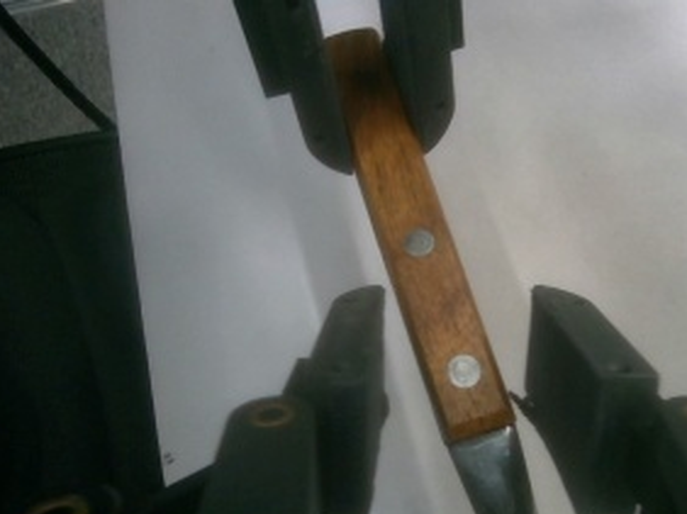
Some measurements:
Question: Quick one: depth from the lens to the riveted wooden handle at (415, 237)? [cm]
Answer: 10.3 centimeters.

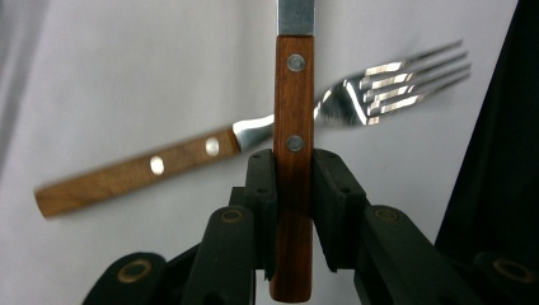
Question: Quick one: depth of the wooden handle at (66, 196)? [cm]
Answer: 12.7 centimeters.

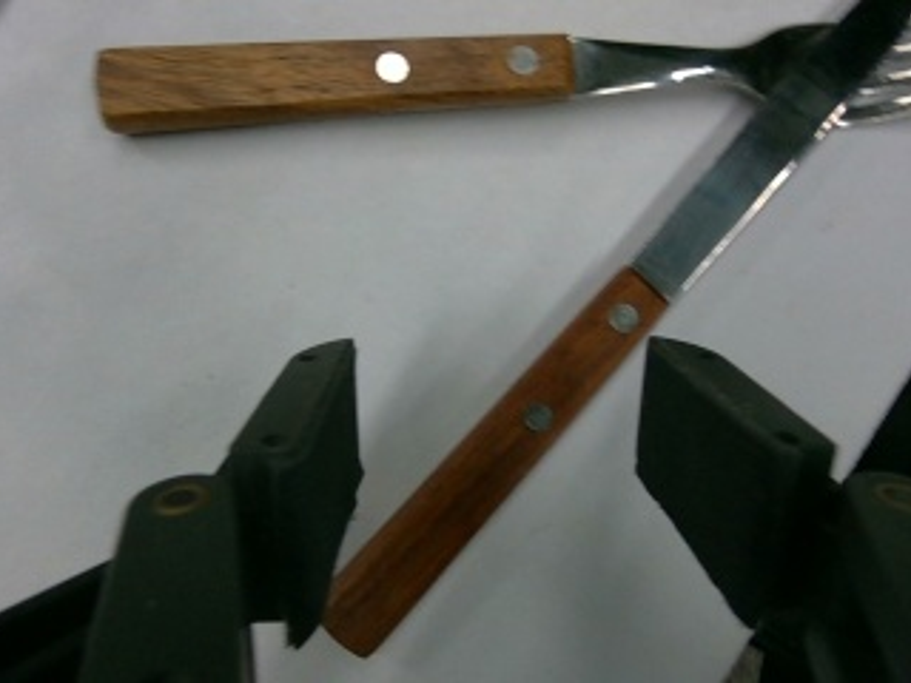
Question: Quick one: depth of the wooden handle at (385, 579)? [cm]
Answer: 13.1 centimeters.

